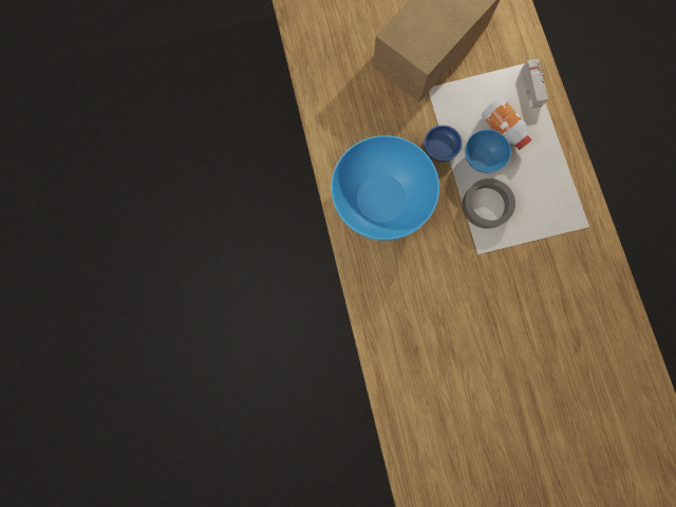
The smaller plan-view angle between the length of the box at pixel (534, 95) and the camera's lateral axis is 82°.
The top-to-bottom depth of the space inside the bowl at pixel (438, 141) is 1.6 centimeters.
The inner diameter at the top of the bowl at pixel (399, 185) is 20.1 centimeters.
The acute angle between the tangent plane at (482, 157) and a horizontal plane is 0°.
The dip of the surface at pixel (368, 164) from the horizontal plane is 43°.
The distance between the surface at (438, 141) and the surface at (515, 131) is 15.2 centimeters.
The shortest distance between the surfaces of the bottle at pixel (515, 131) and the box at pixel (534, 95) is 5.3 centimeters.
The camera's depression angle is 82°.
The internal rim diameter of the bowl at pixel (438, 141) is 7.3 centimeters.
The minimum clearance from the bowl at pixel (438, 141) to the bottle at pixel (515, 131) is 6.3 centimeters.
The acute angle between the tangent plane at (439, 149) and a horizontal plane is 0°.
